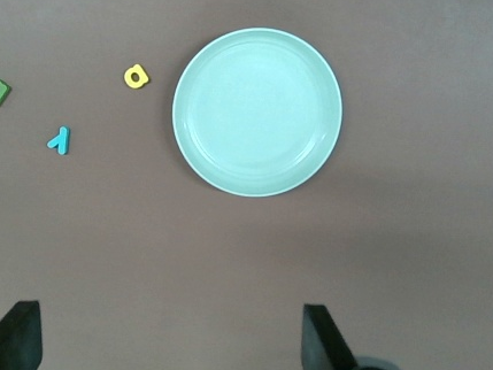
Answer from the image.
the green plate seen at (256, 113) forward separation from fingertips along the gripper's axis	39 centimetres
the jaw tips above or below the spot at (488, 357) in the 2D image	above
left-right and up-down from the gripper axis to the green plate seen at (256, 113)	8 centimetres right, 6 centimetres up
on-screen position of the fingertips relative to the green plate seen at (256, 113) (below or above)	below
